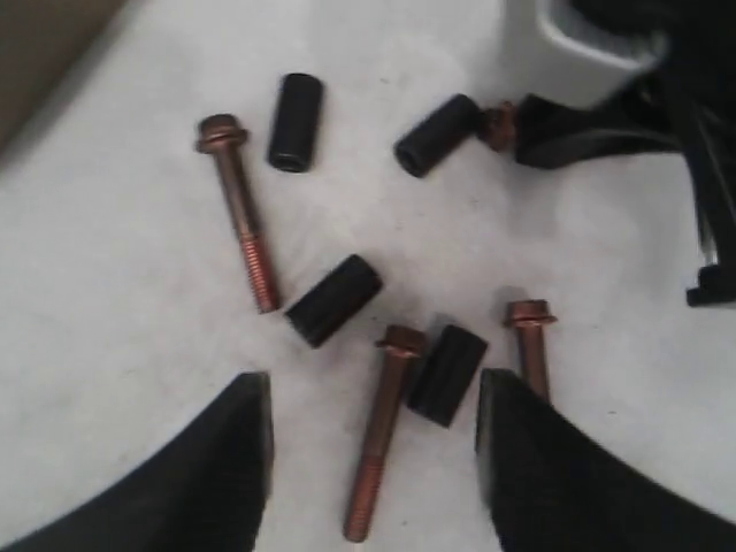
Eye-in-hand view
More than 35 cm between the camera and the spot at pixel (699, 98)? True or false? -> False
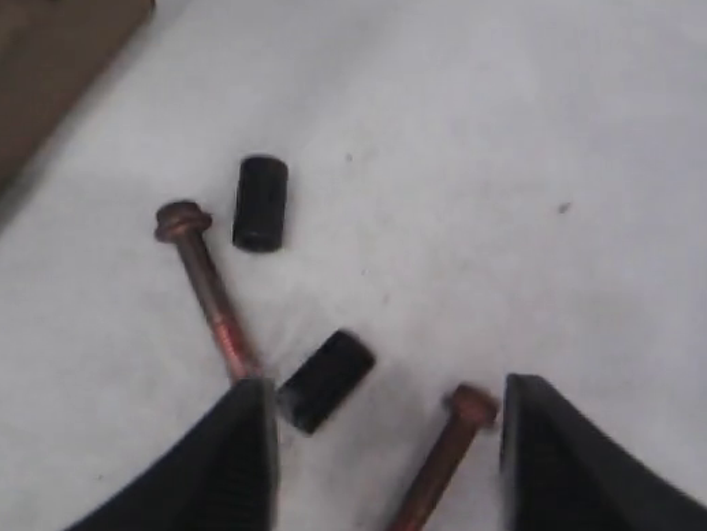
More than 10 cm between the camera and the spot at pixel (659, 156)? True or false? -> True
